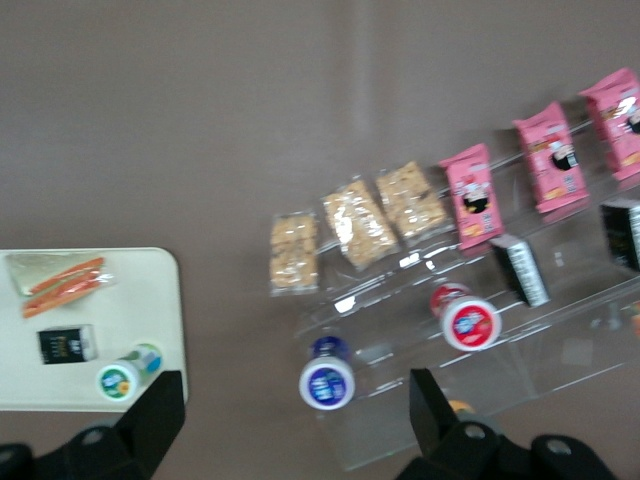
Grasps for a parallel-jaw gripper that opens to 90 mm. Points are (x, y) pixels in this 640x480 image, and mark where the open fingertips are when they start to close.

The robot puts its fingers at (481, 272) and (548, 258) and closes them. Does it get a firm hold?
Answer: Yes

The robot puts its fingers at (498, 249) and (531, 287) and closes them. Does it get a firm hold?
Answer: No

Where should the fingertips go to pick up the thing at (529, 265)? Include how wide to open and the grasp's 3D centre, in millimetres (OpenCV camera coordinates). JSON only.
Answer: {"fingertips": [[487, 274], [543, 260]], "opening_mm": 63, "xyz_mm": [217, 31, 435]}

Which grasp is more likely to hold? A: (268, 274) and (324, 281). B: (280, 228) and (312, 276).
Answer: A

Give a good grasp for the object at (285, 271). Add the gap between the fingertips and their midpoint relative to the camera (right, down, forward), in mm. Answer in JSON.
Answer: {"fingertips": [[268, 252], [325, 252]], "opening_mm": 81, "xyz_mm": [-39, 17, 542]}

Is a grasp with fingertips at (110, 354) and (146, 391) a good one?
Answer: Yes

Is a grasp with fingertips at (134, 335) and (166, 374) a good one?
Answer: No

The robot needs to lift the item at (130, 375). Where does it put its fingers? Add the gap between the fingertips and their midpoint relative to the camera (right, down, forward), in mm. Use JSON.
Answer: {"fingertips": [[111, 353], [144, 392]], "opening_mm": 73, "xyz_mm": [-283, 191, 551]}

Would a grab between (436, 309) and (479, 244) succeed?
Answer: No

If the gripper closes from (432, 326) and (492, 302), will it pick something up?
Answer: Yes

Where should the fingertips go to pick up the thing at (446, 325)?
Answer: [[435, 339], [491, 293]]

